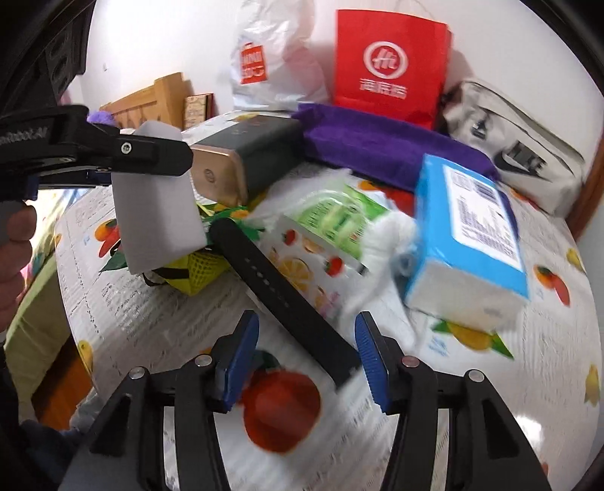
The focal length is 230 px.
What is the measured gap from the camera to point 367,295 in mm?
141

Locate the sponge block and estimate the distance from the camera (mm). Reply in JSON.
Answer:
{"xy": [159, 212], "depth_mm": 94}

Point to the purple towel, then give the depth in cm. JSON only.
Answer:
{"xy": [385, 144], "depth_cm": 34.9}

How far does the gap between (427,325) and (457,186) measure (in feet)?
0.394

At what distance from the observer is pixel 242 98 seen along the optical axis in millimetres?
477

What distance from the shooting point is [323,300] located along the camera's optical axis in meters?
0.143

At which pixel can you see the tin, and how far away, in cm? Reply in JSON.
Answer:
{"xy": [242, 162], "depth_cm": 19.3}

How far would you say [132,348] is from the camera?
0.124 metres

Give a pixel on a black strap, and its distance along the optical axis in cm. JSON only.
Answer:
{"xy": [283, 298], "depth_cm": 13.5}

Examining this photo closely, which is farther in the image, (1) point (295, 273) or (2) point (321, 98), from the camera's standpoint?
(2) point (321, 98)

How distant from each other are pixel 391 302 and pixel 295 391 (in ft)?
0.282

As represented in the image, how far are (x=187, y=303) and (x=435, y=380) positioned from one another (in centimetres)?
16.1

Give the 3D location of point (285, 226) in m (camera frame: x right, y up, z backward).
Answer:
(-0.014, 0.019, -0.149)

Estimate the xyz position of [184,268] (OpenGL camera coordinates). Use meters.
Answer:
(-0.079, -0.008, -0.135)

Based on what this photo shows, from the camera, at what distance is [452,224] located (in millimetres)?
132

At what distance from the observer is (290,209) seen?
0.534 feet

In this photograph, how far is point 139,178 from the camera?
0.091m

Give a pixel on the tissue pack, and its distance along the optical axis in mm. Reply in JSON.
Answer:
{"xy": [468, 234], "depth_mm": 127}

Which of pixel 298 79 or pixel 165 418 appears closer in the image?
pixel 165 418

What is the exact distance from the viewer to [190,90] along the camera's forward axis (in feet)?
2.362

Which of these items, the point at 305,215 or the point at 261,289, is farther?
the point at 305,215

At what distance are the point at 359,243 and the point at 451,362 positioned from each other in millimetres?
107
